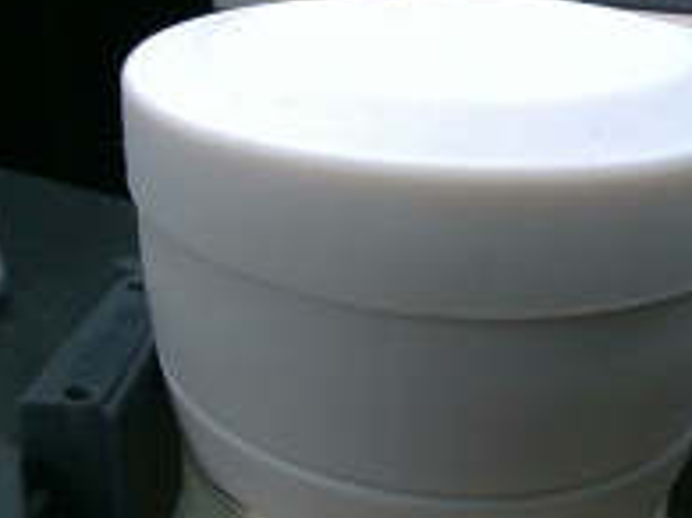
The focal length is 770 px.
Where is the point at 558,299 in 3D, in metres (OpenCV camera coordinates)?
(0.013, 0.002, 0.047)

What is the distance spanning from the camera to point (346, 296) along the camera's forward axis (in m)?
0.05

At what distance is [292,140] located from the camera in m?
0.05

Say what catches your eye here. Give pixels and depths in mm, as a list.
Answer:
- jar (459, 353): 49 mm

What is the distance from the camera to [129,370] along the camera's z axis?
7.3 cm

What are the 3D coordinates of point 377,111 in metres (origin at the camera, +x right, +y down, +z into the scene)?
(0.002, -0.010, 0.051)

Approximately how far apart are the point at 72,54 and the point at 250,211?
1268 millimetres

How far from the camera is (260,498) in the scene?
62 mm

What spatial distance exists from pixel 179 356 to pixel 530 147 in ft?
0.11

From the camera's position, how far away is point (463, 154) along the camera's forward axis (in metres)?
0.05

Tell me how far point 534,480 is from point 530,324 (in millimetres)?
14

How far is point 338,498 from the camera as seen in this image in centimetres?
5.7

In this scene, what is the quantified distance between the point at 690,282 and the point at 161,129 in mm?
36

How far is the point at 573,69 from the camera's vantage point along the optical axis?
2.39 inches

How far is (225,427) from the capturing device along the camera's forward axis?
2.38 inches
